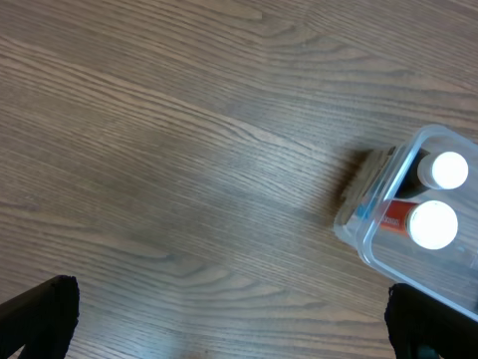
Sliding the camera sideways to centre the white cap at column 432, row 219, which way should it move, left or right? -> Right.
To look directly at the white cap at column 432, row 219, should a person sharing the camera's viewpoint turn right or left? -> Right.
